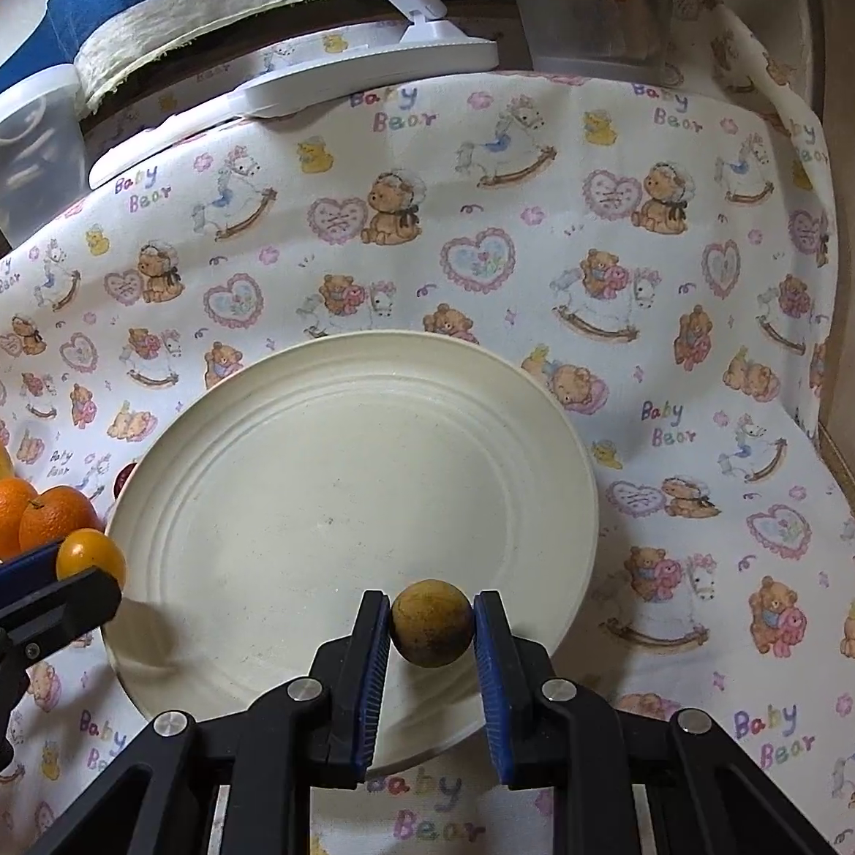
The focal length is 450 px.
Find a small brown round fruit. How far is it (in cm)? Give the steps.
Pixel: (431, 622)
Edges: (432, 579), (432, 668)
Size in the image = 668 − 579 = 89 px
Real size ≈ 2.4 cm
Distance = focal length × real size / size in the image = 450 × 2.4 / 89 = 12.1 cm
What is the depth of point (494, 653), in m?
0.09
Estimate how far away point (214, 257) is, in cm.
19.1
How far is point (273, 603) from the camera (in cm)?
15.4
